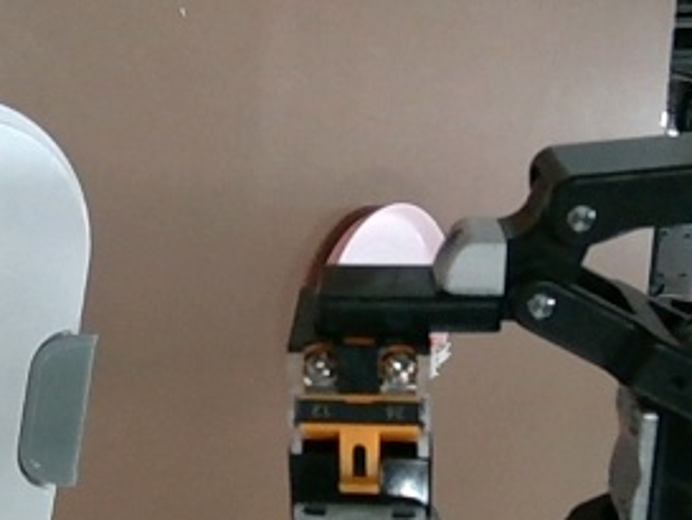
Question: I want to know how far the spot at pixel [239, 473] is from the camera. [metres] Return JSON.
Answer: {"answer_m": 0.732}

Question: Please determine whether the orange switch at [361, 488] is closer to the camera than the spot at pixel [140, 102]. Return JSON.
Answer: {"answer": true}

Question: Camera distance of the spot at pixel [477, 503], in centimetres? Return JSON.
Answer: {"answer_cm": 102.6}

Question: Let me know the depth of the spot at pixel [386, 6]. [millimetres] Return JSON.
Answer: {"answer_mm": 800}

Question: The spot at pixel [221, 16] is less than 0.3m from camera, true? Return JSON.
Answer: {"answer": false}

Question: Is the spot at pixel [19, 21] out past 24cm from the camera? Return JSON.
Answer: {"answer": true}

